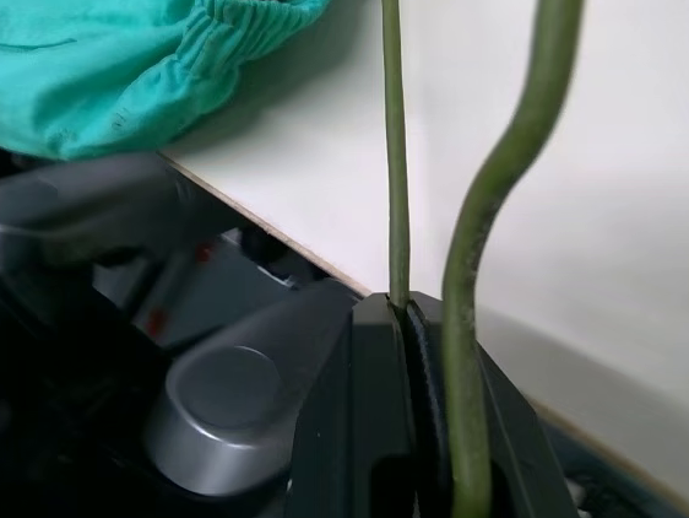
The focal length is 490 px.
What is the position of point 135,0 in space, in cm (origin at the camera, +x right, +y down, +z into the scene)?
(-7.1, -8.8, 16.4)

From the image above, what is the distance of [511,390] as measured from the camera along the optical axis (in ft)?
0.221

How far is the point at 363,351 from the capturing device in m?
0.070

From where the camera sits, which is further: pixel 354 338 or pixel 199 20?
pixel 199 20

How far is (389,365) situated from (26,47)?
19.9 centimetres

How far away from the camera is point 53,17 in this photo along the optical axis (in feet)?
0.599

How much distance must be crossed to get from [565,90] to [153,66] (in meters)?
0.142

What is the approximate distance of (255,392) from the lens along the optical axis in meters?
0.259

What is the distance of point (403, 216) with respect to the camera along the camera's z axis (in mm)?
93

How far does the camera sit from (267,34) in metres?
0.138

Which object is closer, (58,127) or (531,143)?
(531,143)

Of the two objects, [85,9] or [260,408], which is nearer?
[85,9]

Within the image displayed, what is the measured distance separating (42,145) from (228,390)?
0.148m

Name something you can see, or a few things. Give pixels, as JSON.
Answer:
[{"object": "wire", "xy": [392, 151]}]

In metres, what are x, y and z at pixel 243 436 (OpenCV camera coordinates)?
(-0.051, 0.090, 0.244)

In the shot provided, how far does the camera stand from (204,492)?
0.251 m

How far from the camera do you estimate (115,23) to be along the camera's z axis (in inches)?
6.61

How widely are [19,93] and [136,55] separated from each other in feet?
0.167
